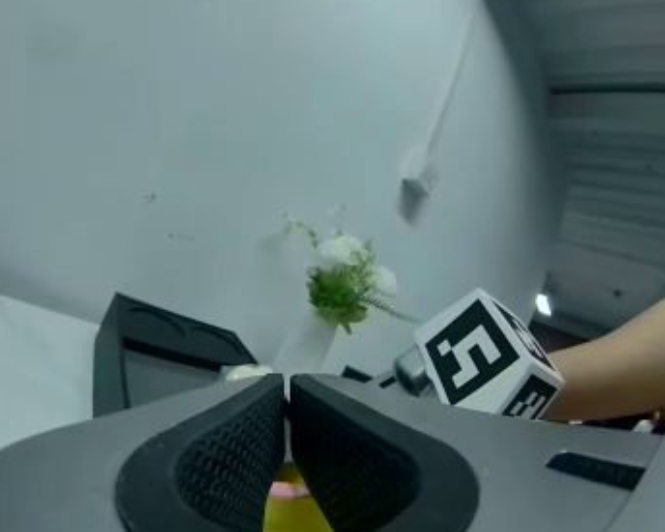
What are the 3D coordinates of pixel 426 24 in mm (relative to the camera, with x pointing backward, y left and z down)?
(-653, -287, -650)

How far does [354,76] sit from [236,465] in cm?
66.7

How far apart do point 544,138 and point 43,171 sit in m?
2.10

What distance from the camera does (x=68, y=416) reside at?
0.649 ft

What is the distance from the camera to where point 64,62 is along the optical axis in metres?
0.24

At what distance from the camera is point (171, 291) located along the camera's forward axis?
436mm

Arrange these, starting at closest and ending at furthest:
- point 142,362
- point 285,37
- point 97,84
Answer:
point 142,362 → point 97,84 → point 285,37

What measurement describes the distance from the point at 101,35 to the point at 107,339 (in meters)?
0.42

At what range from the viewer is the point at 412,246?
0.82 meters

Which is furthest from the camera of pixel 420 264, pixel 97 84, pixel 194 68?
pixel 420 264

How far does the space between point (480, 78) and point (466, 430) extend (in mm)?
1165

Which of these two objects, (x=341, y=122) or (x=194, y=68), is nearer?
(x=194, y=68)

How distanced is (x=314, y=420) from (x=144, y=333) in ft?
0.92

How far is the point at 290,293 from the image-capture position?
0.60 meters

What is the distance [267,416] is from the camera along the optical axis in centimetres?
9.4

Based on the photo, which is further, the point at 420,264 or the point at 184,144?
the point at 420,264

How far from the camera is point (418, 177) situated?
701mm

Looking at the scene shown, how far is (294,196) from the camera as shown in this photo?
1.770ft

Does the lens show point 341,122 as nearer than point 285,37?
No

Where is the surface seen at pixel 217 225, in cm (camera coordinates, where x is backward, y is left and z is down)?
(-45.9, 19.1, -6.6)

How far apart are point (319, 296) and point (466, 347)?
285 millimetres

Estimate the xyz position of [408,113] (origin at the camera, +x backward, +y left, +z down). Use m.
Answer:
(-0.683, -0.203, -0.378)

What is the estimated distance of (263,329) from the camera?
1.896ft
